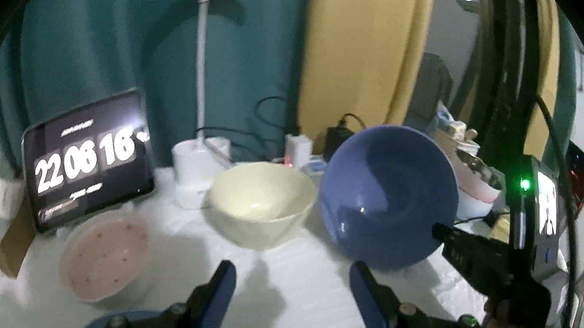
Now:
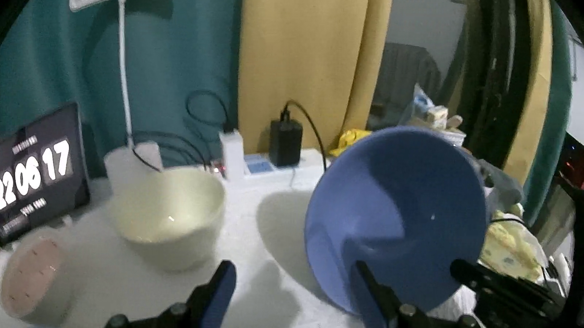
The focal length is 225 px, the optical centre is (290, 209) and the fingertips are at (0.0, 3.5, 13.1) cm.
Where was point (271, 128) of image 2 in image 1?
[327, 134]
